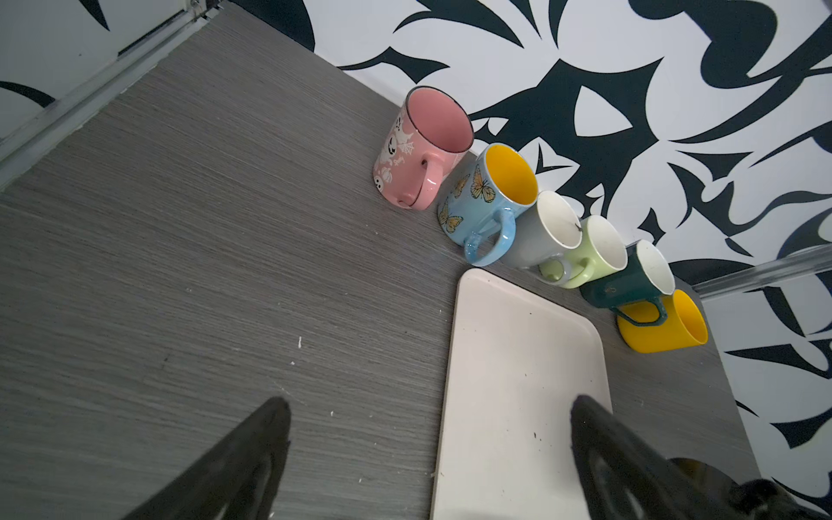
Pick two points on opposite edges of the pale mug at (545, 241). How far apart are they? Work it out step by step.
Actual size ≈ 12.7 cm
Endpoints: (533, 274), (563, 198)
Size in pixels = √((563 − 533)² + (274 − 198)²) = 82 px
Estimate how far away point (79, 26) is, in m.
0.29
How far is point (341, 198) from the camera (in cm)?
35.7
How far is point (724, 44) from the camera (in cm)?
38.6
